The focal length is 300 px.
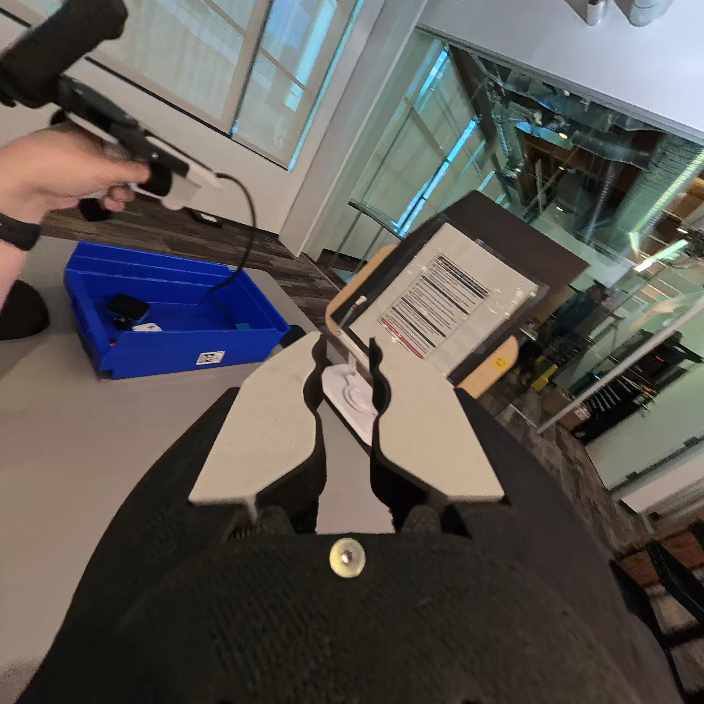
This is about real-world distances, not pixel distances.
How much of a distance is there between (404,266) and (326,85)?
3352mm

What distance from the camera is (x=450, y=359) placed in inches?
21.19

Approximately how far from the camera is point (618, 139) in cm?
317.7

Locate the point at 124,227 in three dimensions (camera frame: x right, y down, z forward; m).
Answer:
(-1.595, -0.874, 2.074)

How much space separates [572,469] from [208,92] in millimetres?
4995

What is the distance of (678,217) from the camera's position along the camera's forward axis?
3985 millimetres

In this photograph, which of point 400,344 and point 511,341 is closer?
point 511,341

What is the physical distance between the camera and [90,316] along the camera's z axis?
41.9cm

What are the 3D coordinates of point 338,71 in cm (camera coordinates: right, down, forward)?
(-13.0, -271.8, 286.0)

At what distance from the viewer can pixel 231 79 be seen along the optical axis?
2.41 m

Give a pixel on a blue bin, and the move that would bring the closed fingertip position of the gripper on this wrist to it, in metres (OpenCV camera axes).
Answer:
[160, 356], offset (-0.283, 0.013, 0.292)

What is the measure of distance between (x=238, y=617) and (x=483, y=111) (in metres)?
6.26

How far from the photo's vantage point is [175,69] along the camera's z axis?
2.16 m

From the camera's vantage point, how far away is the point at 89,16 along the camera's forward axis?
23.0cm

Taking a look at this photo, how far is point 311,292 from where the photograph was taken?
305.1cm

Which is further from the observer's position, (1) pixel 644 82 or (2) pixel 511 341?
(1) pixel 644 82

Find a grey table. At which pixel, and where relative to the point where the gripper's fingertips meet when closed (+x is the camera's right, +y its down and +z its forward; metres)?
[95,438], offset (-0.309, 0.111, 0.212)

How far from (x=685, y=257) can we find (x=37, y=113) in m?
6.04

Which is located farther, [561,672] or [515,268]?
[515,268]
